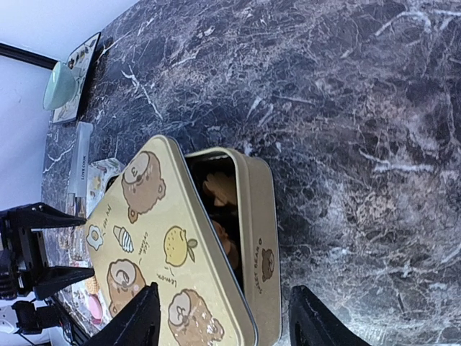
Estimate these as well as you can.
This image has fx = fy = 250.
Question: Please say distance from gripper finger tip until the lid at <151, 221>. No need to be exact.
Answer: 5 inches

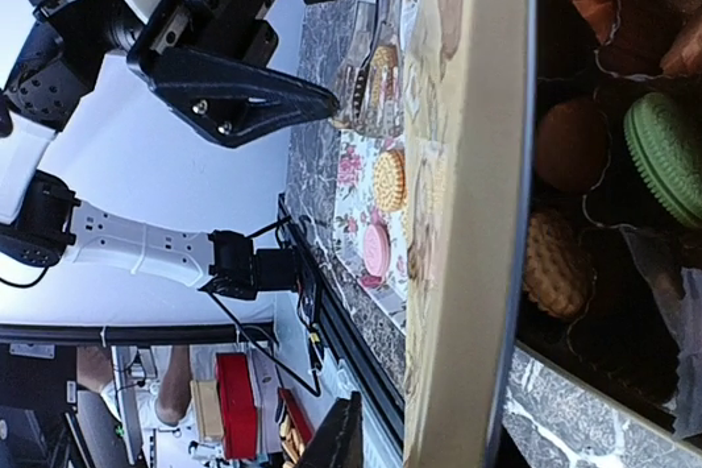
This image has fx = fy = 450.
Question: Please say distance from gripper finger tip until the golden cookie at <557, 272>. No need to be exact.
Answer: 3 inches

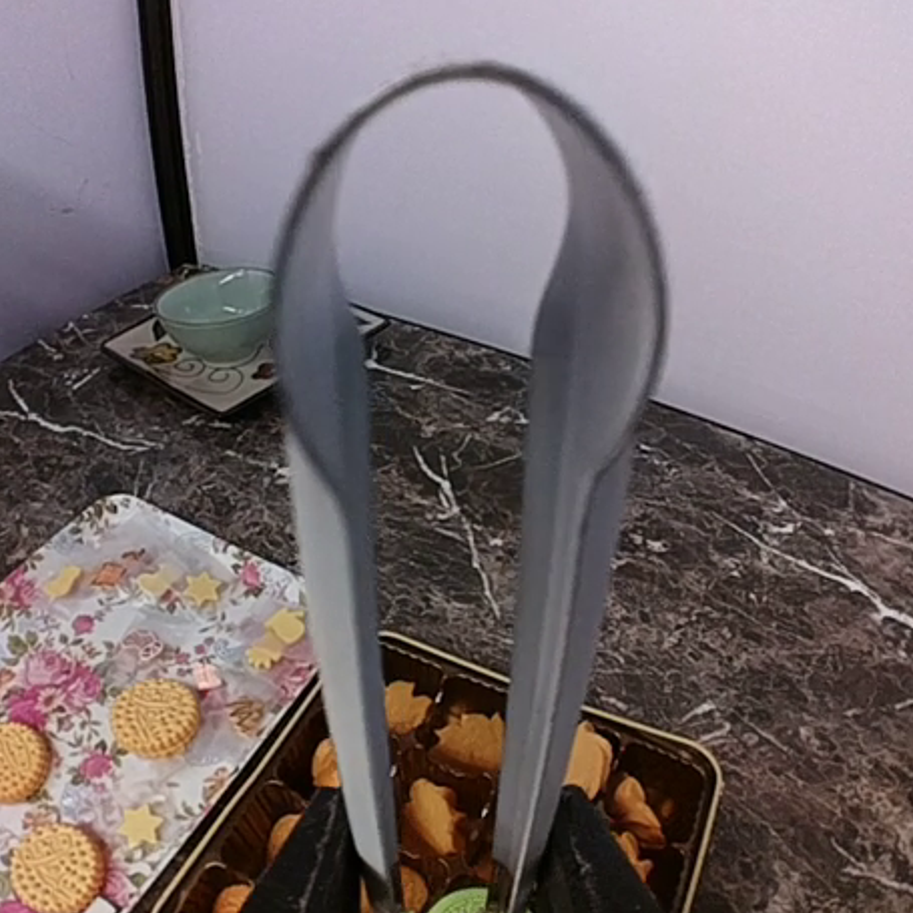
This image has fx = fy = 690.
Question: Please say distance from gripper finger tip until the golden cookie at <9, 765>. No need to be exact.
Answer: 12 inches

